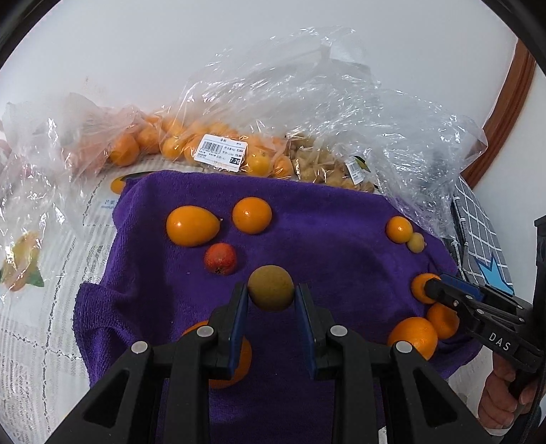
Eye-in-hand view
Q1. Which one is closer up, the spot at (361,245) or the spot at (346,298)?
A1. the spot at (346,298)

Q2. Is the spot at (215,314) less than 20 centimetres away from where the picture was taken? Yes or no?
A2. yes

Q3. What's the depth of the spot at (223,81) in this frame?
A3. 24.5 centimetres

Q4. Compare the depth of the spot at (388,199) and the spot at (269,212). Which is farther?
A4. the spot at (388,199)

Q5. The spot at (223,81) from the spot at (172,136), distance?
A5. 10.1 centimetres

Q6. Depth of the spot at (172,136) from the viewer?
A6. 24.2 centimetres

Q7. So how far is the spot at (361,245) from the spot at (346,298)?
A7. 7.2 centimetres

